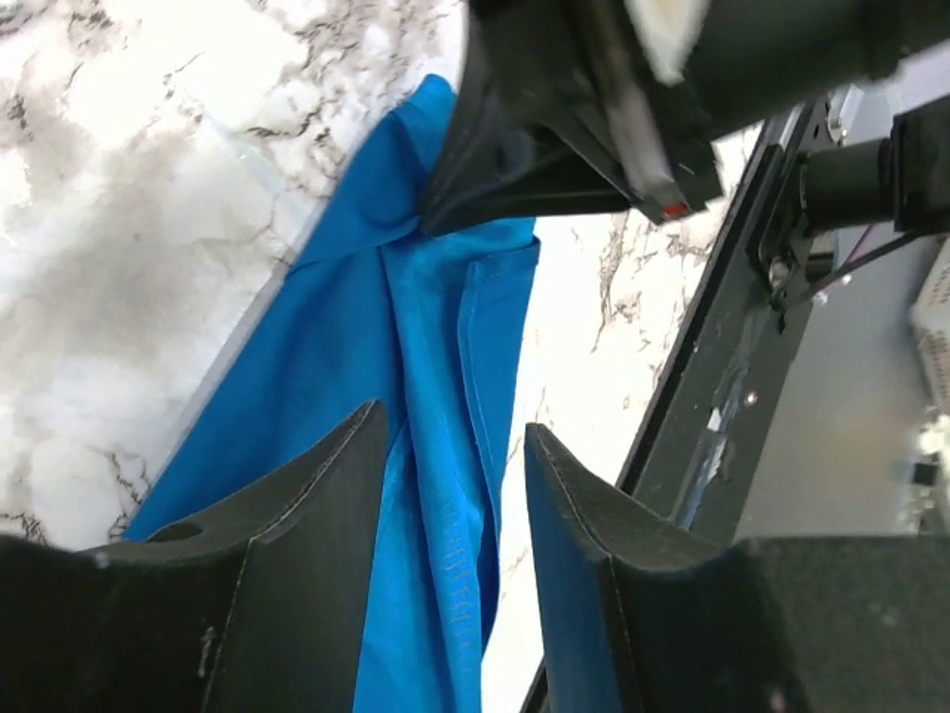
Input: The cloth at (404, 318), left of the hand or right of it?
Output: My answer: left.
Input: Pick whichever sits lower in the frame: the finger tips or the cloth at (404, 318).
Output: In the frame, the finger tips appear lower than the cloth at (404, 318).
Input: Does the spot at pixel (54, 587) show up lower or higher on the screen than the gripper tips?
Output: The spot at pixel (54, 587) is lower in the picture.
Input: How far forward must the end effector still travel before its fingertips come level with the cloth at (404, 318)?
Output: Close to 70 mm.
